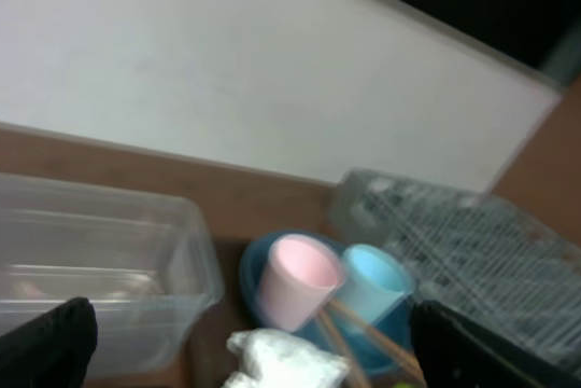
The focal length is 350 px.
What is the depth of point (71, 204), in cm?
29.9
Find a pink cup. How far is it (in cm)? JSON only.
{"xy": [289, 290], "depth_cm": 33.0}
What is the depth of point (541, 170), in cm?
89.4
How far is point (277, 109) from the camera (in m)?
0.647
